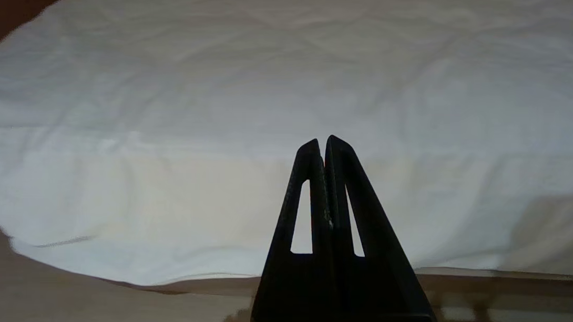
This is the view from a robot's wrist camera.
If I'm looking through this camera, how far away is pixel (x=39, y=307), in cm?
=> around 83.2 centimetres
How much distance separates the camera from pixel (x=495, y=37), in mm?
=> around 519 millimetres
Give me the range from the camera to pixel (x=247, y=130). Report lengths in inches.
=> around 16.2 inches
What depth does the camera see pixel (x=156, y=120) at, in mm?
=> around 427 millimetres
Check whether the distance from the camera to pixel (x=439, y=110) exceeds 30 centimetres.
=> yes
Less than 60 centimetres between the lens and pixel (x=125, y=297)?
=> no
